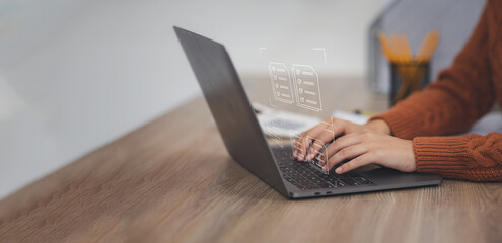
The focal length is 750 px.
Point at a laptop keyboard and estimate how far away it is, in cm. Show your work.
Pixel: (313, 175)
Opposite edges: (279, 166), (371, 183)
Apparent span = √((371 - 279)² + (183 - 166)²) = 94 px
Real span ≈ 13.2 cm
Distance = focal length × real span / apparent span = 750 × 13.2 / 94 = 105.3 cm
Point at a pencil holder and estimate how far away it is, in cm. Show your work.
Pixel: (408, 79)
Opposite edges: (390, 95), (428, 62)
Apparent span = √((428 - 390)² + (95 - 62)²) = 50 px
Real span ≈ 10.4 cm
Distance = focal length × real span / apparent span = 750 × 10.4 / 50 = 156.0 cm
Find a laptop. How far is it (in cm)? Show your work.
Pixel: (256, 142)
Opposite edges: (174, 30), (436, 184)
Apparent span = √((436 - 174)² + (184 - 30)²) = 304 px
Real span ≈ 41.9 cm
Distance = focal length × real span / apparent span = 750 × 41.9 / 304 = 103.4 cm
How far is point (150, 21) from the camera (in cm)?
178.1
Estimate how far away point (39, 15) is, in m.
1.361
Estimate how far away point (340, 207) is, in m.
0.979
